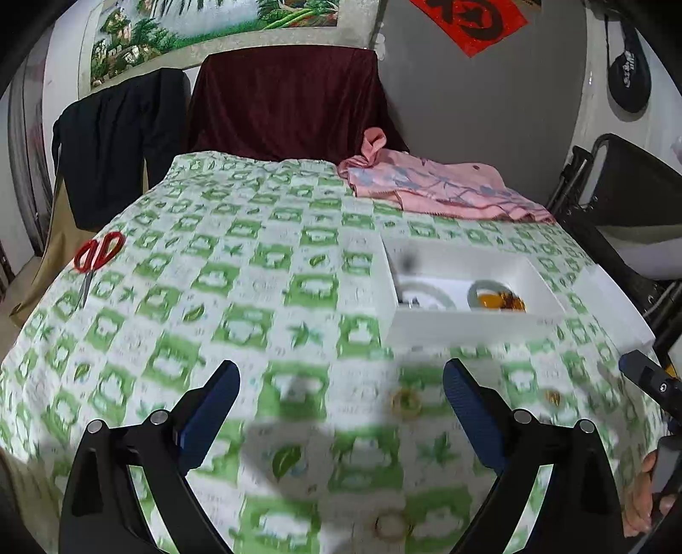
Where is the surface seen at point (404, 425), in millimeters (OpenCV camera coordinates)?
(39, 87, 149)

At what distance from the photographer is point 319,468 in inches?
4.89

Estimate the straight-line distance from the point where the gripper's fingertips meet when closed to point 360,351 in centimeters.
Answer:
6.2

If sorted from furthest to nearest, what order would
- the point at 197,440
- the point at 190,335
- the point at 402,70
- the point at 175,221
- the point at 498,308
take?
1. the point at 402,70
2. the point at 175,221
3. the point at 498,308
4. the point at 190,335
5. the point at 197,440

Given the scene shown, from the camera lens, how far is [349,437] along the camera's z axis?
0.141 meters

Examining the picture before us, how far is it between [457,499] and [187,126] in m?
0.777

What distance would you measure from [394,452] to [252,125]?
626 millimetres

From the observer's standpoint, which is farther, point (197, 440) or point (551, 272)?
point (551, 272)

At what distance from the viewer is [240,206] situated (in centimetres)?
34.7

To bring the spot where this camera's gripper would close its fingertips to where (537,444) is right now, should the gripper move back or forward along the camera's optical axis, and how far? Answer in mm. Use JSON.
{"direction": "back", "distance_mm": 81}

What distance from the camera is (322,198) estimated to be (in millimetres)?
385

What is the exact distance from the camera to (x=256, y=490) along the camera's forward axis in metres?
0.108

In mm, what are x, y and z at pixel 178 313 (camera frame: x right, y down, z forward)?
(-140, 20, 191)

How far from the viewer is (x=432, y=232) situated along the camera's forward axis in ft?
1.145

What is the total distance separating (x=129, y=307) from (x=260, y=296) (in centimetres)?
13.3

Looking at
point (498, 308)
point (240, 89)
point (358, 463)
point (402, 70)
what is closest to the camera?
point (358, 463)

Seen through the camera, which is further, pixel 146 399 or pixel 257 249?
pixel 257 249

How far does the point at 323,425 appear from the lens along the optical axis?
145 mm

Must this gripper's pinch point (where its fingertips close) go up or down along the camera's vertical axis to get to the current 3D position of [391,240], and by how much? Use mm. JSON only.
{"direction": "up", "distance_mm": 81}

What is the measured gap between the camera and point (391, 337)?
18.9 centimetres

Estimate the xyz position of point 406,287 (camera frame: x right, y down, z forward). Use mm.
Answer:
(62, -3, 250)

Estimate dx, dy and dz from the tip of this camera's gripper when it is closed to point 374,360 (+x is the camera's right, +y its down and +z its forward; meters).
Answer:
(0.023, 0.016, 0.056)

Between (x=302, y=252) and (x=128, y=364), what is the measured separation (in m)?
0.203

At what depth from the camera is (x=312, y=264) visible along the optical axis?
0.855 ft

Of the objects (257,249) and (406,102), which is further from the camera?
(406,102)

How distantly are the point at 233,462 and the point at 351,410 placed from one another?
81 mm

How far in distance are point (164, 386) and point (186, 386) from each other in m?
0.018
